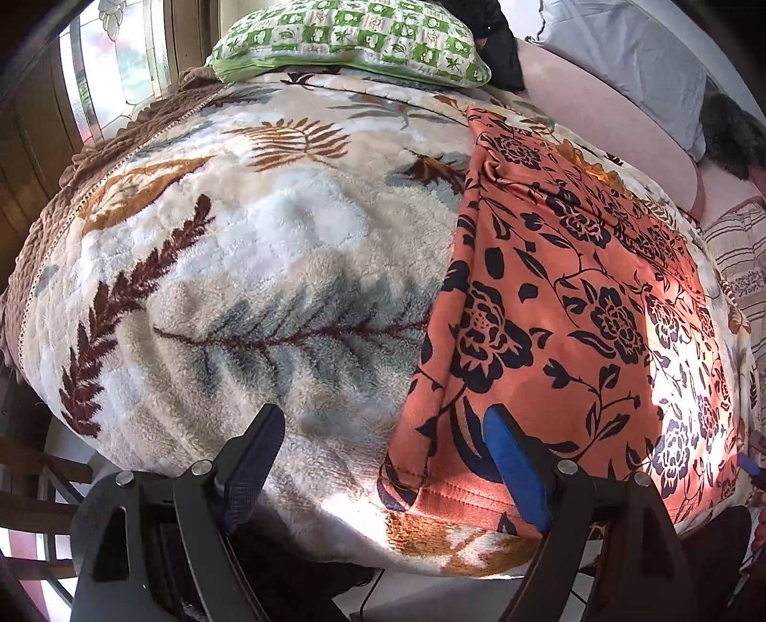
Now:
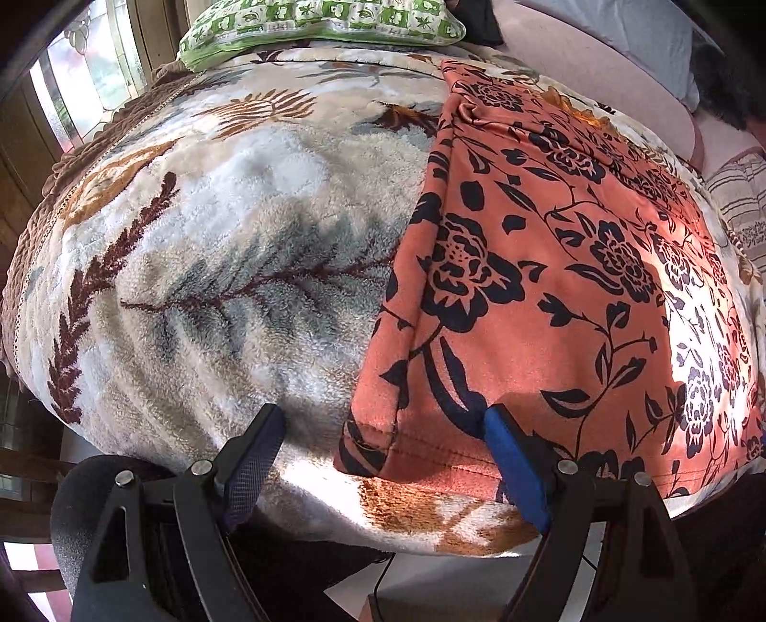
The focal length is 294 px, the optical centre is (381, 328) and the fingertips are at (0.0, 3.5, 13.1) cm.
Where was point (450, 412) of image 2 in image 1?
[467, 459]
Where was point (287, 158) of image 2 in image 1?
[329, 206]
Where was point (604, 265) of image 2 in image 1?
[602, 330]
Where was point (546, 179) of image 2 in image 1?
[558, 246]
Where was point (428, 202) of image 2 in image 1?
[458, 270]
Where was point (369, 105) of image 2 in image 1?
[401, 153]
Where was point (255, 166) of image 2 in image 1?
[296, 209]
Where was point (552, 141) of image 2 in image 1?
[565, 205]
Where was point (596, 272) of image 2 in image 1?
[594, 338]
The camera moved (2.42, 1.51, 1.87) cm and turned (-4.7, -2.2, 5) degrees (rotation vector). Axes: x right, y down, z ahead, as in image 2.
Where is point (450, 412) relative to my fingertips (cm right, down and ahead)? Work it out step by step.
Match in image 1: (467, 459)
Lens distortion: too large to triangulate
Estimated depth ≈ 11.5 cm
Right of the camera ≈ 2.8 cm
Down from the camera ≈ 3.4 cm
From the fingertips = (right, down, depth) - fingertips = (2.8, 3.4, 11.5) - (0.0, 3.5, 13.1) = (2.8, -0.1, -1.6) cm
Between the fingers? maybe
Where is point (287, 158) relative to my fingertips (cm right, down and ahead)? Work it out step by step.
Match in image 1: (329, 206)
Lens distortion: too large to triangulate
Estimated depth ≈ 15.7 cm
Right of the camera ≈ -6.0 cm
Down from the camera ≈ -10.8 cm
From the fingertips = (right, down, depth) - fingertips = (-6.0, -10.8, 15.7) - (0.0, 3.5, 13.1) = (-6.0, -14.3, 2.6) cm
Between the fingers? no
